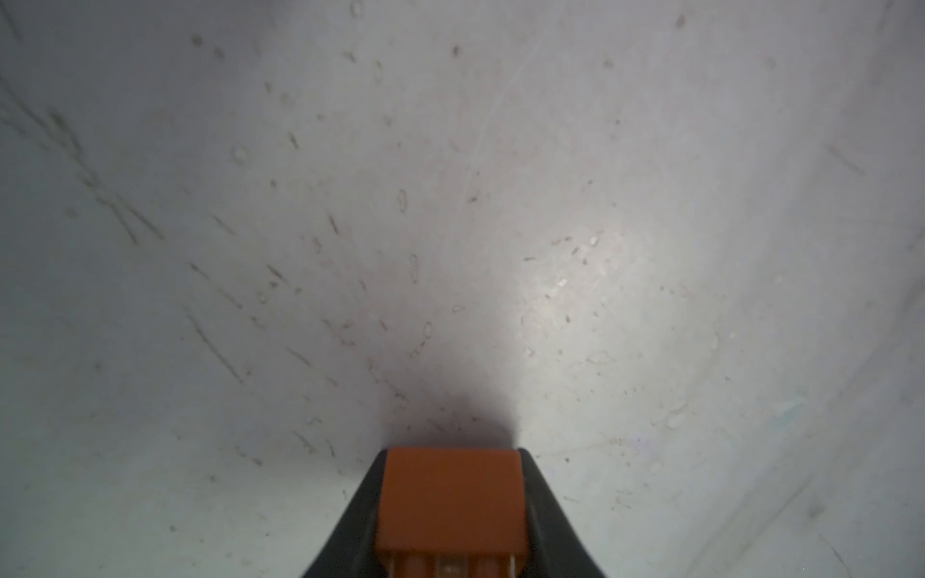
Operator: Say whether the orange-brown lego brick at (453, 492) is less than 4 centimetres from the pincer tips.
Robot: yes
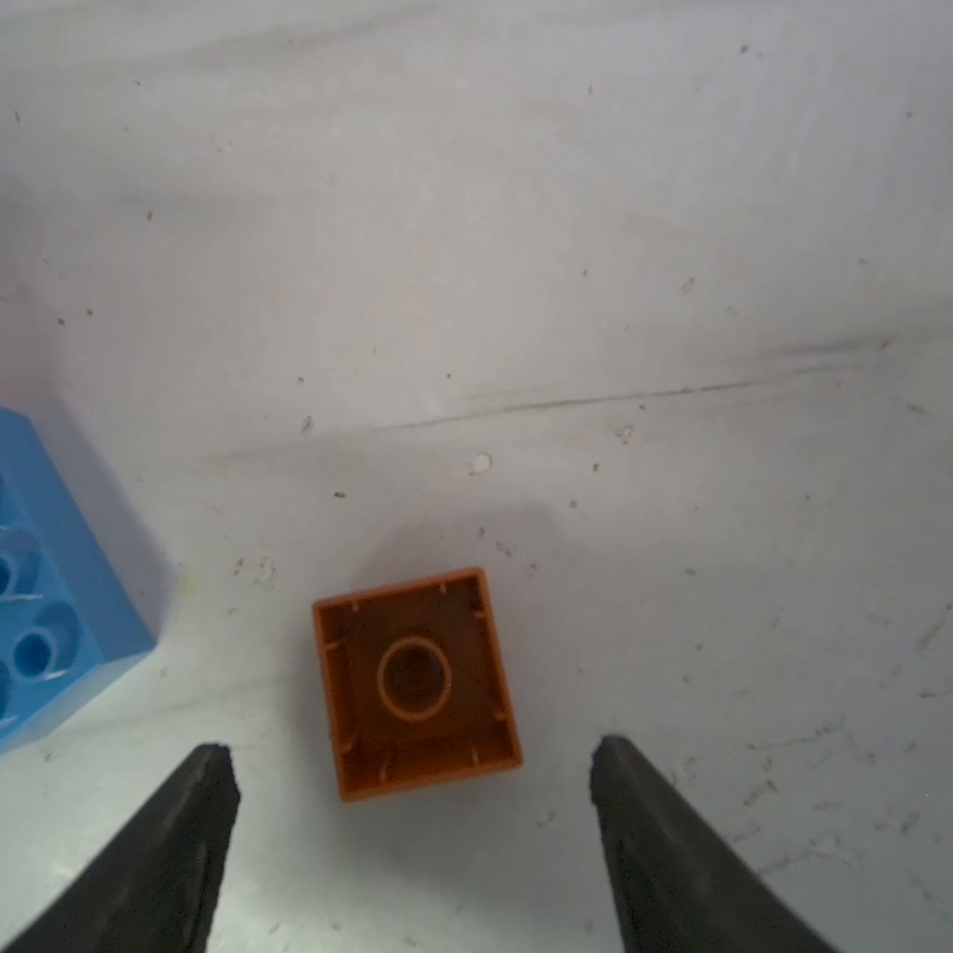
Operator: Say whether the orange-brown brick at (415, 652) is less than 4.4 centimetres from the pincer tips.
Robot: yes
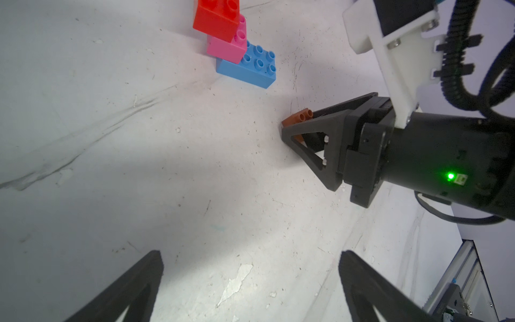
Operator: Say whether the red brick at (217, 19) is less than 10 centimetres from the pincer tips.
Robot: no
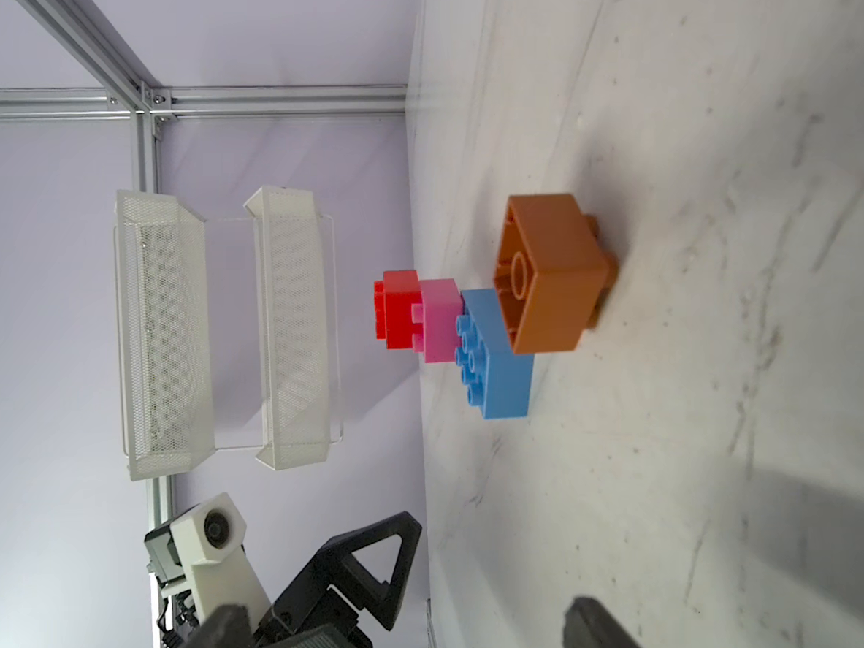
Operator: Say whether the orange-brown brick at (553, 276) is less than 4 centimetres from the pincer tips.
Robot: no
